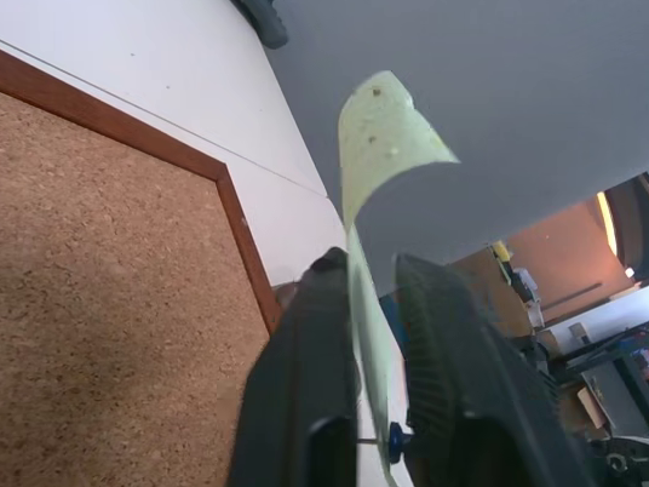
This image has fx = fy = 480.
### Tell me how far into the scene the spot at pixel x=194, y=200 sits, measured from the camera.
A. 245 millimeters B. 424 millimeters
A.

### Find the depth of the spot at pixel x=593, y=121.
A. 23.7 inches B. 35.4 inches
A.

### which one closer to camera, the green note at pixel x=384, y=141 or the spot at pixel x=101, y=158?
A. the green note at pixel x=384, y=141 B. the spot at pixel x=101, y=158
A.

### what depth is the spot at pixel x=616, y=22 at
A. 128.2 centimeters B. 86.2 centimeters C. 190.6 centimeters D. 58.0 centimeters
D.

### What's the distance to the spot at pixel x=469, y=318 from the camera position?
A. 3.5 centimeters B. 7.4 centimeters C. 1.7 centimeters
B.

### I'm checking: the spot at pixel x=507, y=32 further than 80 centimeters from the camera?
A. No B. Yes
A.

